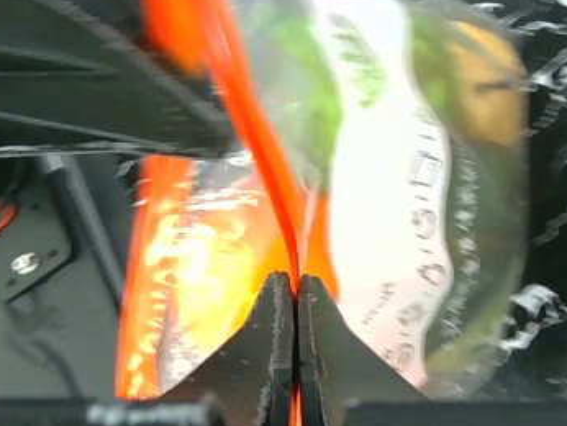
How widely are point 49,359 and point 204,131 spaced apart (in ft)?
1.115

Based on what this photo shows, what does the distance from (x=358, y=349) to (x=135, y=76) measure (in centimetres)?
9.0

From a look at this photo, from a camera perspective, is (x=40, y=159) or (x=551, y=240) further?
(x=40, y=159)

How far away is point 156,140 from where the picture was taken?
169 mm

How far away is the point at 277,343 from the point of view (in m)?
0.102

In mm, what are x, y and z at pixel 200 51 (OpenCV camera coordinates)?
(-20, -40, 158)

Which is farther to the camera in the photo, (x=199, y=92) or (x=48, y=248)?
(x=48, y=248)

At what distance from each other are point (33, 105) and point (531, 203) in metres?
0.276

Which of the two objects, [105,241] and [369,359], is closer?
[369,359]

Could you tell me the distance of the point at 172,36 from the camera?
156mm

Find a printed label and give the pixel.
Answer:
(387, 184)

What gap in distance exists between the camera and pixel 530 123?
359mm

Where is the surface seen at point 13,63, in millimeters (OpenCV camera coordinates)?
(-64, -36, 154)

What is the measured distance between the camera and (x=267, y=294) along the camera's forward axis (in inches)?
5.08

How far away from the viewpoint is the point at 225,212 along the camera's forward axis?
0.167m

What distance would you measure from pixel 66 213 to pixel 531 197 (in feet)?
1.038

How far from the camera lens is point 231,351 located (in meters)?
0.098

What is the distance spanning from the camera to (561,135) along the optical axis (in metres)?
0.352
